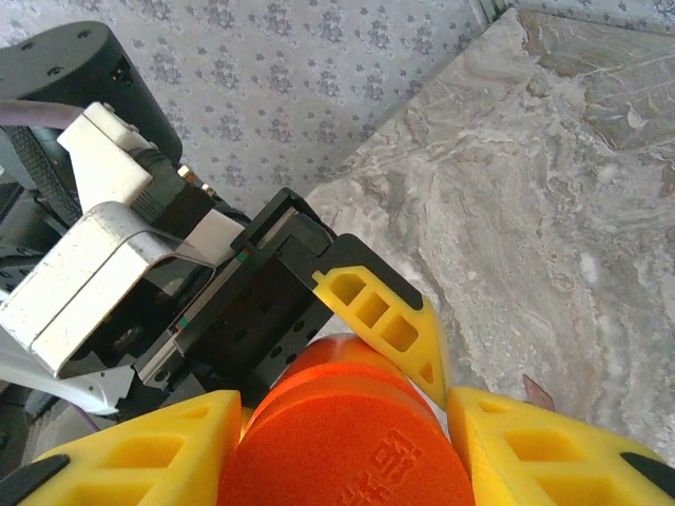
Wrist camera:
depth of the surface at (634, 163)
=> Looking through the camera, the surface at (634, 163) is about 0.409 m away.
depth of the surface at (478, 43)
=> Looking through the camera, the surface at (478, 43) is about 0.672 m away.
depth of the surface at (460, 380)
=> Looking through the camera, the surface at (460, 380) is about 0.405 m away.
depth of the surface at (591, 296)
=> Looking through the camera, the surface at (591, 296) is about 0.370 m away.
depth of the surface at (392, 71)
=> Looking through the camera, the surface at (392, 71) is about 0.736 m away.
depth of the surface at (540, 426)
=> Looking through the camera, the surface at (540, 426) is about 0.071 m away.
